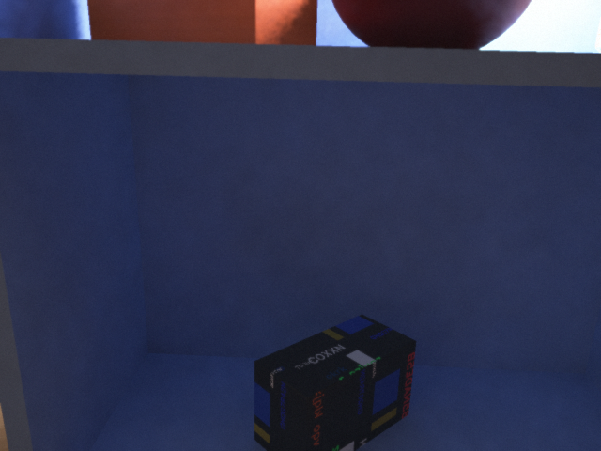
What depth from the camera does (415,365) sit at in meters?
0.508

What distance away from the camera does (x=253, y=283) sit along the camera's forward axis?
48.9 centimetres

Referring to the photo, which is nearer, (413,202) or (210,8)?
(210,8)

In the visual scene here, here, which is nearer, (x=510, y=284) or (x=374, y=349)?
(x=374, y=349)

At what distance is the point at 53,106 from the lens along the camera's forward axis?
0.318 m

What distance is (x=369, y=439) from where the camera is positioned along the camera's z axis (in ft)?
1.324

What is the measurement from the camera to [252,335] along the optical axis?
506 mm

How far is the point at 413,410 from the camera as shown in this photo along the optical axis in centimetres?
44.3

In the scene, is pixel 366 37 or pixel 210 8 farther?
pixel 366 37

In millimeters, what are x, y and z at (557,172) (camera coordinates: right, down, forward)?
(222, -46, 444)

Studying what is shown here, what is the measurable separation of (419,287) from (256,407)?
0.189m

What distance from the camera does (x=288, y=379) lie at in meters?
0.359

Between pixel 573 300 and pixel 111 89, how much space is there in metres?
0.446

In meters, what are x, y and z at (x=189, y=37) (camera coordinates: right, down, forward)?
(-0.058, -0.099, 0.270)

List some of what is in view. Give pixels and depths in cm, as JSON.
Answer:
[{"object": "box", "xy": [333, 388], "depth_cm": 35.6}, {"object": "bowl", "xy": [429, 22], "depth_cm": 28.9}]

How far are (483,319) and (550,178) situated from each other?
0.144m

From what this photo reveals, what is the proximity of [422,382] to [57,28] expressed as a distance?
41.1cm

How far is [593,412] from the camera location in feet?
1.461
